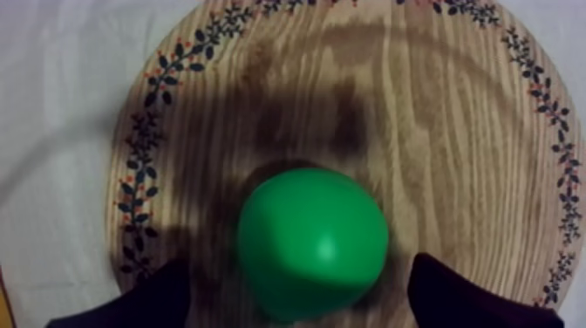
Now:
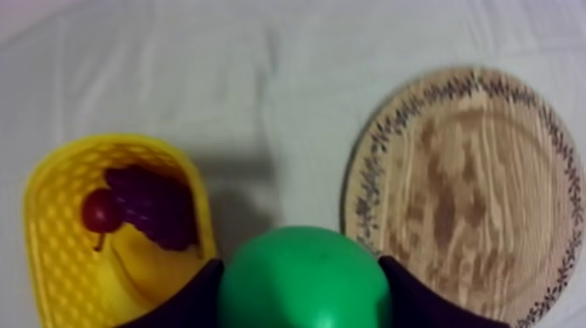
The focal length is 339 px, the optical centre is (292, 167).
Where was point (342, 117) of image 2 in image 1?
[115, 52]
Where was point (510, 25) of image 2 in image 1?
out of view
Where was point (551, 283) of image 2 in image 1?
out of view
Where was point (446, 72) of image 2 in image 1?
out of view
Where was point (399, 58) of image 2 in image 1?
out of view
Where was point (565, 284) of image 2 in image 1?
out of view
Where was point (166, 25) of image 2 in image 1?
out of view
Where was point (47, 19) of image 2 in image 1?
out of view
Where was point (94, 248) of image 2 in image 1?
out of view
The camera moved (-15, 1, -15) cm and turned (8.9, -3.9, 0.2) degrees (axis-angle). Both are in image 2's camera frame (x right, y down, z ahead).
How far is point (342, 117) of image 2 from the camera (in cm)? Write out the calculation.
In image 1: (115, 52)
Lens distortion: too large to triangulate
Depth by eye ≈ 34.7 cm
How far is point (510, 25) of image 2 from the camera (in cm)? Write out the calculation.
In image 1: out of view, so can't triangulate
Depth by eye ≈ 34.2 cm
